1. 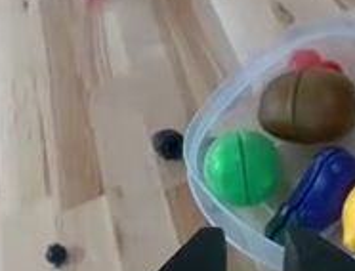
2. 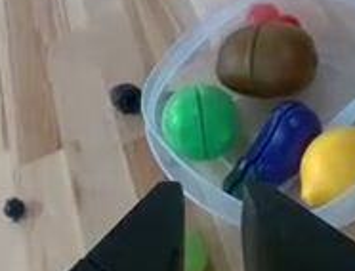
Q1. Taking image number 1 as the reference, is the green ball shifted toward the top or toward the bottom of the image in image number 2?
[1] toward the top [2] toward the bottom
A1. 1

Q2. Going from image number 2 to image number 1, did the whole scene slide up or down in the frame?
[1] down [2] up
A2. 1

